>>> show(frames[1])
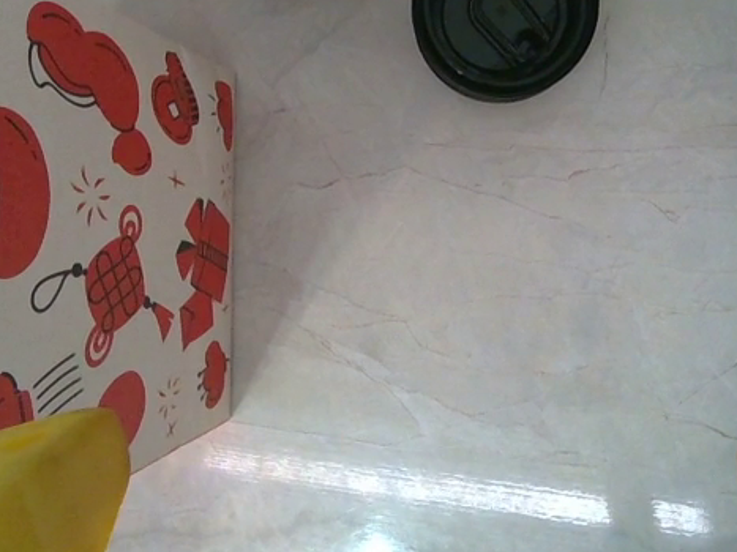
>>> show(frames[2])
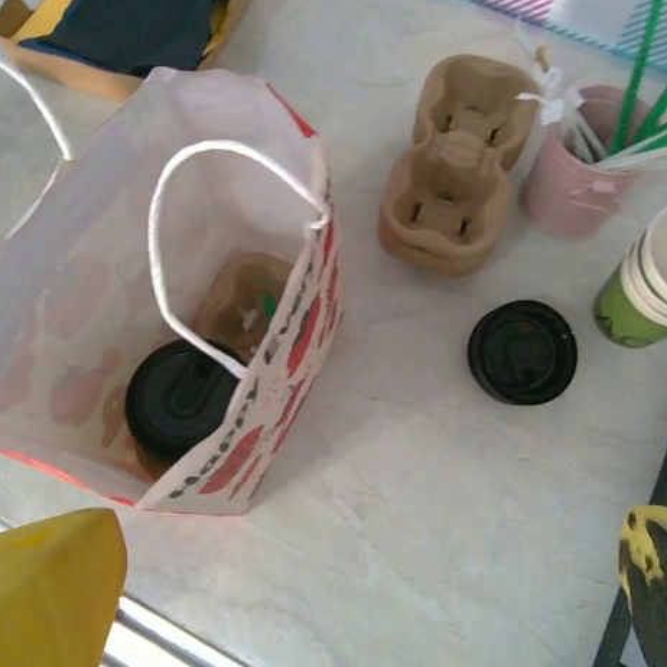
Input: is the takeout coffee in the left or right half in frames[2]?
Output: left
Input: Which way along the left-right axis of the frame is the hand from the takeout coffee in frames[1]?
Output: left
